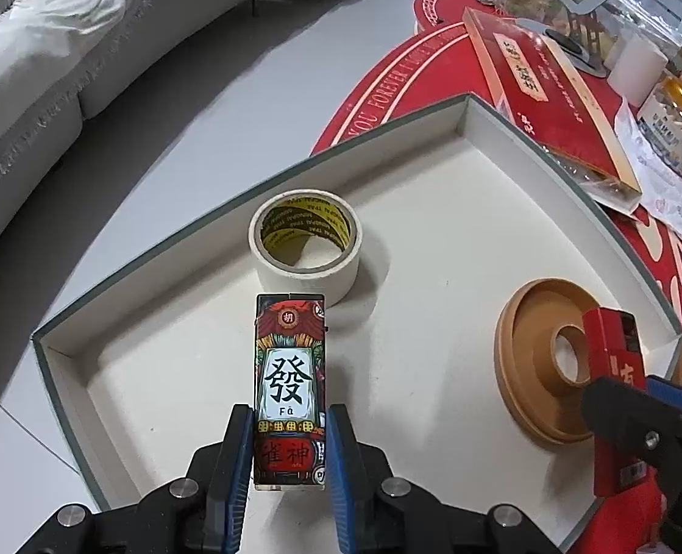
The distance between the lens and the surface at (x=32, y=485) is 427 millimetres.
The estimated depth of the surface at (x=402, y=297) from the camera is 178 millimetres.
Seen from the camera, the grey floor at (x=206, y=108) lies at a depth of 873 millimetres.
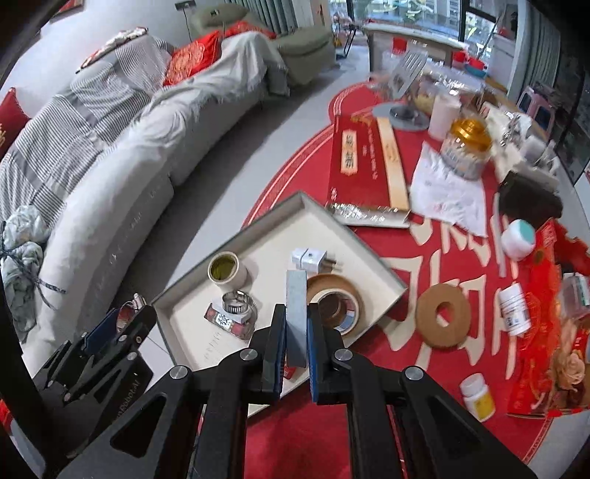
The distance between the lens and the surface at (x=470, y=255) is 273 millimetres.
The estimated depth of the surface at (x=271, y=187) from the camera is 391 millimetres.
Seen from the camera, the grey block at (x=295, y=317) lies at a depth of 103 millimetres.
